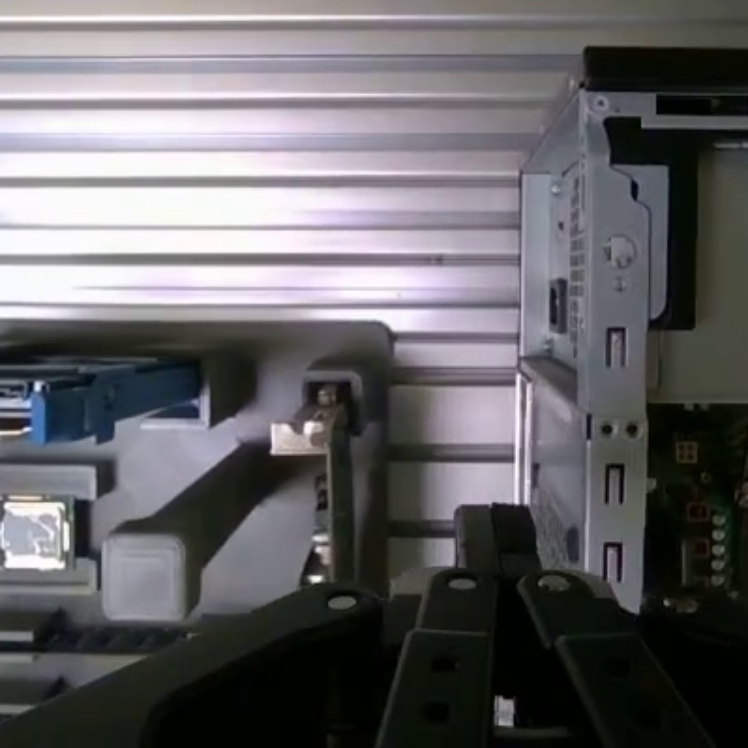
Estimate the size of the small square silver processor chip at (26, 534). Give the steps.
Actual size ≈ 3.5 cm
Endpoints: (0, 534), (72, 534)
Size in pixels = 72 - 0 = 72 px
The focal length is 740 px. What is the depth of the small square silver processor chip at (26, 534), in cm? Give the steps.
Distance from the camera = focal length × actual size / size in pixels = 740 × 3.5 / 72 = 36.0 cm
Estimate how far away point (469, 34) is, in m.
0.37
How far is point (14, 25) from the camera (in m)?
0.38
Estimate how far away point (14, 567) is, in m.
0.36
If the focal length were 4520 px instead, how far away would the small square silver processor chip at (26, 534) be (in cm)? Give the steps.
Distance from the camera = focal length × actual size / size in pixels = 4520 × 3.5 / 72 = 219.7 cm
